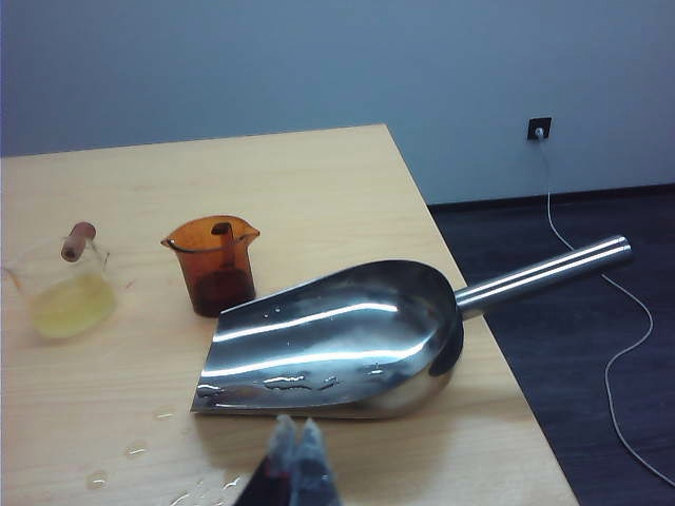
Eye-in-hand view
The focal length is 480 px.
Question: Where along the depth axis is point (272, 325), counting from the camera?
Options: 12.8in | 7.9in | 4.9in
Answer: 12.8in

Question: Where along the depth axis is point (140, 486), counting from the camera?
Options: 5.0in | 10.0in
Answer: 10.0in

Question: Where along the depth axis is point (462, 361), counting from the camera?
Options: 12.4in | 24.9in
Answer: 12.4in

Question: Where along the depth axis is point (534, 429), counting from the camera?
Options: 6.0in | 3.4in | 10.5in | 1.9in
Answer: 10.5in

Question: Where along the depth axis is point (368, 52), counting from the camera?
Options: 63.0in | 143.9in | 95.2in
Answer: 63.0in

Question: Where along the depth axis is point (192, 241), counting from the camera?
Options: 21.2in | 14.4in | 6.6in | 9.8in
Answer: 14.4in

